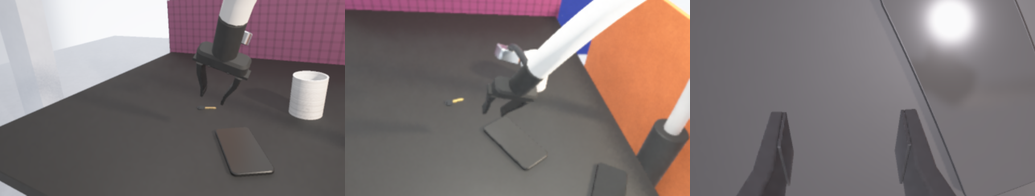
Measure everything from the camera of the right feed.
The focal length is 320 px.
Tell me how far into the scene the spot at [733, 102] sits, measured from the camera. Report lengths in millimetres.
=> 251
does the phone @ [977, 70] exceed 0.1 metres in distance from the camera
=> Yes.
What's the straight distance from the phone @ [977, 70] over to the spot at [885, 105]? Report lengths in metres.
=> 0.066
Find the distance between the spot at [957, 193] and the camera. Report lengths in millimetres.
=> 225
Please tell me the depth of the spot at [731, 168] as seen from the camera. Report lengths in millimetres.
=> 272
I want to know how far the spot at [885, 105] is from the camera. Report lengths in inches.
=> 8.6
